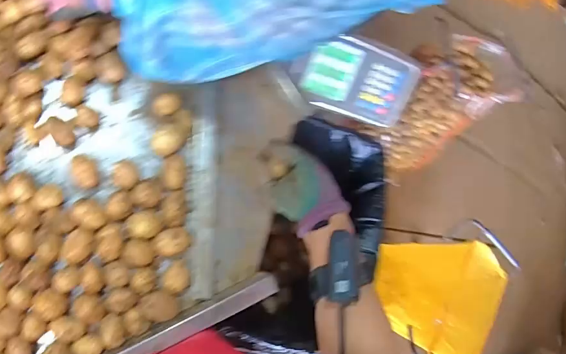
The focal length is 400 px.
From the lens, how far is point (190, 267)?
0.53m

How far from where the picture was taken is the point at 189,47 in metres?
0.40

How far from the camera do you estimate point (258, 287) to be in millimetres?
532

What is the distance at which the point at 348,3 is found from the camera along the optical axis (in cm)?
29.9

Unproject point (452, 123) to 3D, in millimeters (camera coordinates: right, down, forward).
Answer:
(492, -173, 1077)

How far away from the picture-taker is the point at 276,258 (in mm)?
903

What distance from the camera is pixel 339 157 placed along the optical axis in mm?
821

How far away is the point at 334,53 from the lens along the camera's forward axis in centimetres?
67.0

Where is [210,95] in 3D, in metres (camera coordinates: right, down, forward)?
(-0.102, -0.122, 0.572)

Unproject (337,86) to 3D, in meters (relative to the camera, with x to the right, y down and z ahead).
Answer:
(0.102, -0.167, 0.713)

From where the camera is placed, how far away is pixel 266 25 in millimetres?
333

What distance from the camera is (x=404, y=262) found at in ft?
3.49
